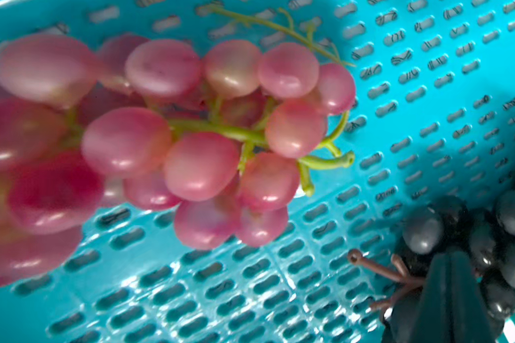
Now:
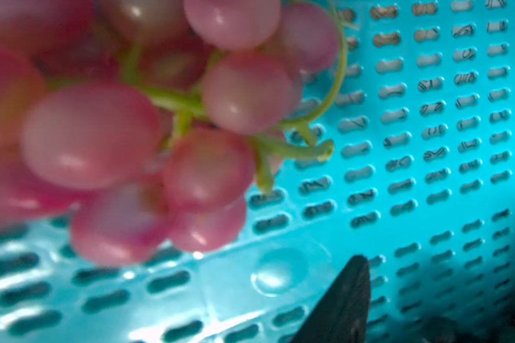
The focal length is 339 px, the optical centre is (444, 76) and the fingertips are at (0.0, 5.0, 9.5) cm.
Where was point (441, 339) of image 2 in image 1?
[448, 211]
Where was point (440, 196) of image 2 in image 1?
[418, 94]
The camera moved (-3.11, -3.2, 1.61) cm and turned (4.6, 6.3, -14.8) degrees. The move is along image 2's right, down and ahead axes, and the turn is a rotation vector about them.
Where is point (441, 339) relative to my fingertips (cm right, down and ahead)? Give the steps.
In image 1: (448, 211)
Lens distortion: small
Without the rotation = (448, 211) rotated by (-4.6, -6.3, 14.8) degrees = (370, 236)
Parallax in y = 236 − 339 = -103 px
Pixels from centre = 236 − 76 = 160 px
Depth = (focal length × move down − pixels from centre × move ahead) ÷ parallax = (339 × (-3.2) − 160 × 1.61) ÷ (-103) = (-1084.8 − 257.6) ÷ (-103) = -1342.4 ÷ (-103) = 13.0 cm
Right of the camera ≈ -0.1 cm
Down from the camera ≈ 9.5 cm
Offset = (right, down, depth) − fingertips = (-0.1, 9.5, 13.0) − (0.0, 5.0, 9.5) = (-0.1, 4.5, 3.5) cm
Would the fingertips close on that exact spot? no
